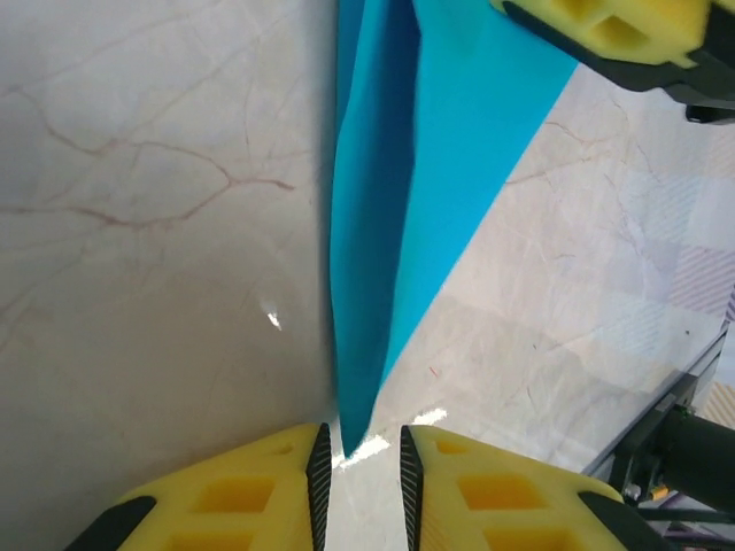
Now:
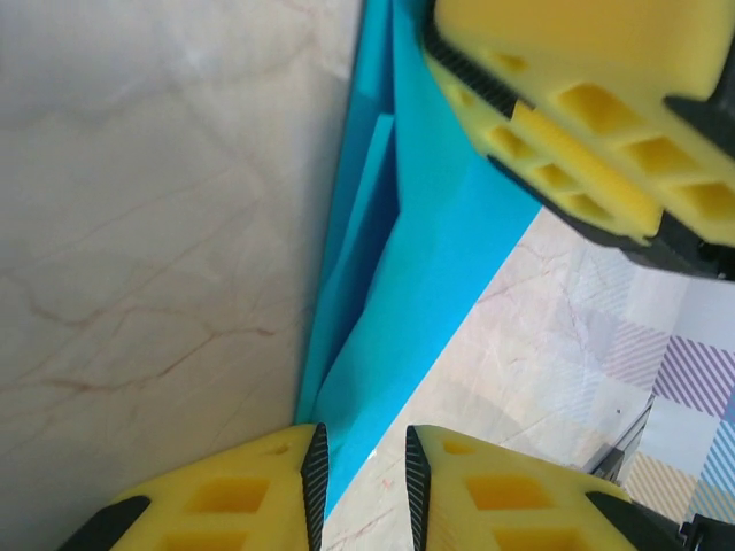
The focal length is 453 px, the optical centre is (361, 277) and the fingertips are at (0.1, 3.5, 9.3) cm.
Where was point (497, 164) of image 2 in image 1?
[515, 12]
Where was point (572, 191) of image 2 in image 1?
[598, 16]
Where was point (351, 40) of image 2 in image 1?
out of view
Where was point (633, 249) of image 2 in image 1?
[675, 81]
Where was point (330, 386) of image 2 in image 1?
[358, 265]
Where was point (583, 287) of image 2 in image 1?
[633, 182]
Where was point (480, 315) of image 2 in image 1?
[516, 198]
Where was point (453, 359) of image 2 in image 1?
[490, 244]
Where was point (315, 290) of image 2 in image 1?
[331, 145]
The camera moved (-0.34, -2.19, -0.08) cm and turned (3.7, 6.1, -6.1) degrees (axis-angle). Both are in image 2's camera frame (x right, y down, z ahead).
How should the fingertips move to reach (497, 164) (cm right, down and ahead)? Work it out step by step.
Match in image 1: (515, 12)
Lens distortion: small
With the camera's turn undone = (515, 12) rotated by (-3.7, -6.1, 6.1) degrees = (483, 71)
Shift in y = 71 - 164 = -93 px
Pixels from centre = 71 - 277 = -206 px
Depth = (focal length · move down - pixels from centre · move ahead) / shift = (453 · (-2.19) - (-206) · (-0.08)) / (-93) = (-992.07 - 16.48) / (-93) = -1008.55 / (-93) = 10.8 cm
Right of the camera = (x - centre x) · depth / focal length = (497 - 361) · 10.8 / 453 = 3.2 cm
Down from the camera = (y - centre y) · depth / focal length = (164 - 277) · 10.8 / 453 = -2.7 cm
From the fingertips = (right, down, depth) - fingertips = (3.2, -2.7, 10.8) - (0.1, 3.5, 9.3) = (3.1, -6.2, 1.5) cm
Between the fingers? no
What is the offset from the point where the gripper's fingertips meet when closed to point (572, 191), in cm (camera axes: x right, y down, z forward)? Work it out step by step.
Match in image 1: (598, 16)
Lens distortion: small
With the camera's turn undone = (598, 16) rotated by (-3.7, -6.1, 6.1) degrees = (556, 87)
Shift in y = 87 - 191 = -104 px
Pixels from centre = 87 - 277 = -190 px
Depth = (focal length · move down - pixels from centre · move ahead) / shift = (453 · (-2.19) - (-190) · (-0.08)) / (-104) = (-992.07 - 15.2) / (-104) = -1007.27 / (-104) = 9.7 cm
Right of the camera = (x - centre x) · depth / focal length = (572 - 361) · 9.7 / 453 = 4.5 cm
Down from the camera = (y - centre y) · depth / focal length = (191 - 277) · 9.7 / 453 = -1.8 cm
From the fingertips = (right, down, depth) - fingertips = (4.5, -1.8, 9.7) - (0.1, 3.5, 9.3) = (4.4, -5.3, 0.4) cm
Between the fingers? no
